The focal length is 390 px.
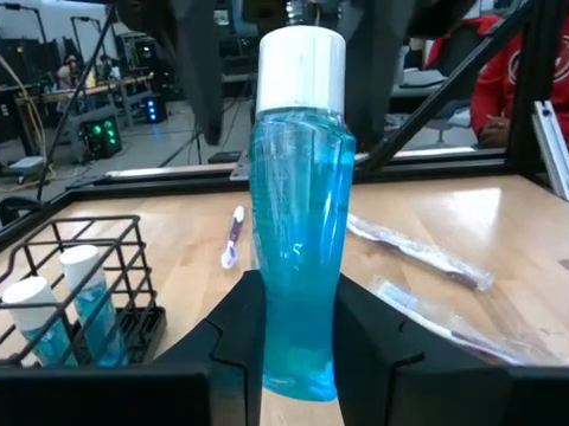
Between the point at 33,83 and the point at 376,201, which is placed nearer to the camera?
the point at 376,201

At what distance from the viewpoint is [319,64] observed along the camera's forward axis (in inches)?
3.64

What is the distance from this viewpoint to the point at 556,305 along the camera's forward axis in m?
0.315

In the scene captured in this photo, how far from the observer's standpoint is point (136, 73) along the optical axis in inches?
185.59

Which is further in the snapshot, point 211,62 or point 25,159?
point 25,159

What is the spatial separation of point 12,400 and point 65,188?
715 mm

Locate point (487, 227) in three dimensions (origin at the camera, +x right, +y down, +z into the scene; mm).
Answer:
(226, 17, 446)

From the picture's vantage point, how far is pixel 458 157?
64.1cm

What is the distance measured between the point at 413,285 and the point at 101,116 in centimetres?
467.3

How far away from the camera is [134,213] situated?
0.571 metres

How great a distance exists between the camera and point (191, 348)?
6.2 cm

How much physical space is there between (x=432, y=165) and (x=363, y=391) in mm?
592

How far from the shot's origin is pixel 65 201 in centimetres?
62.0

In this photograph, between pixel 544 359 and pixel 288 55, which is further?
pixel 544 359

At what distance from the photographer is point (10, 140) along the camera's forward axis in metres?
3.774

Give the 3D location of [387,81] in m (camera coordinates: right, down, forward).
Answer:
(0.033, -0.043, 0.127)

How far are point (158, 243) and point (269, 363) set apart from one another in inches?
15.93
